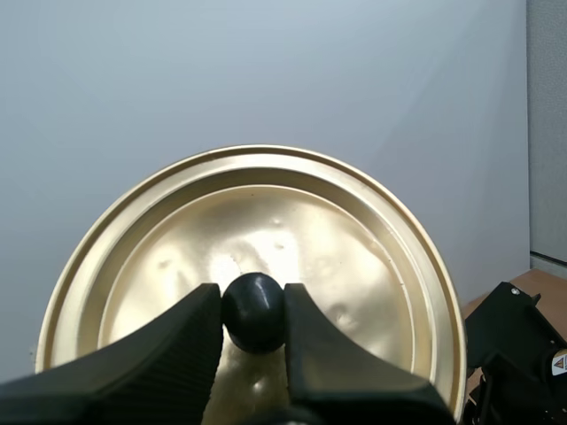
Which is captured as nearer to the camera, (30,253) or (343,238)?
(343,238)

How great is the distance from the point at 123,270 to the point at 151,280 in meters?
0.01

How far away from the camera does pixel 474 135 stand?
2.068 feet

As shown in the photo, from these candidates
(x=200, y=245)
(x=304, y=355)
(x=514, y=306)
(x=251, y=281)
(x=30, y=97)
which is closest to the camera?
(x=304, y=355)

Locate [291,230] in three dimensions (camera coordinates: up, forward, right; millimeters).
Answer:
(-9, 163, 1)

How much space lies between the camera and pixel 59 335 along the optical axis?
0.451 feet

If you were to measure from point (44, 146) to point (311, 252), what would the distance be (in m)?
0.36

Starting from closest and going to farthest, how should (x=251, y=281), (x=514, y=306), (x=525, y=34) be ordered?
(x=251, y=281)
(x=514, y=306)
(x=525, y=34)

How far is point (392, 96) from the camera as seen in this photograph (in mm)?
541

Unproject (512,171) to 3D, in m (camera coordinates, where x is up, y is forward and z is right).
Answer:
(0.082, 0.691, 0.451)

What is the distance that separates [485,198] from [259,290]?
68.6cm

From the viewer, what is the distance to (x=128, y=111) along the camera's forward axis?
1.291ft

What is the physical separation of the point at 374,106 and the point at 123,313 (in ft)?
1.58

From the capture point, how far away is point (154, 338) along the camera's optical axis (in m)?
0.08

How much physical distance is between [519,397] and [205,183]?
28.8 centimetres

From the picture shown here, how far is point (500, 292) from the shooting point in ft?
1.04

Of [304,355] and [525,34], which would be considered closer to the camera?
[304,355]

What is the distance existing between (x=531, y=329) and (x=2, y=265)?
1.761 ft

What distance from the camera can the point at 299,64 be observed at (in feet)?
1.53

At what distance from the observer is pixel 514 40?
0.62 meters

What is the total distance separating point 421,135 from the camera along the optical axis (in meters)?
0.58

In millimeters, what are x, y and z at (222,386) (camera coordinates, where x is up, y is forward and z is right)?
(-70, 137, -27)
